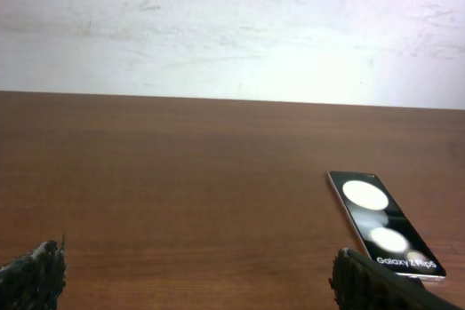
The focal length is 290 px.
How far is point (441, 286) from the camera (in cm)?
28.4
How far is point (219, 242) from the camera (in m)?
0.312
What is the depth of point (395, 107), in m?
0.656
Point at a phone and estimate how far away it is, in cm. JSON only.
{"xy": [396, 248], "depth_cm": 31.1}
